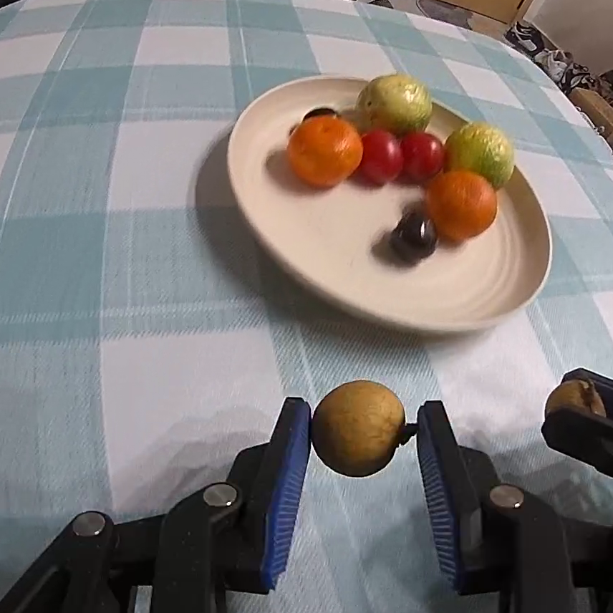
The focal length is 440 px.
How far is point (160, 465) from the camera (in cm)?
15.1
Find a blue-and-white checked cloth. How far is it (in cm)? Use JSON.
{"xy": [59, 325], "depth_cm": 16.3}
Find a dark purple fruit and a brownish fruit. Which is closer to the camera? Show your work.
Dark purple fruit: pixel (412, 241), depth ≈ 22.8 cm
Brownish fruit: pixel (357, 422), depth ≈ 11.6 cm
Compare the depths: 11.6 < 22.8
Closer: brownish fruit
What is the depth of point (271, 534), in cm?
7.3
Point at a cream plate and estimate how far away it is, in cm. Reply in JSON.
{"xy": [325, 235], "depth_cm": 23.4}
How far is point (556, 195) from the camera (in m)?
0.356
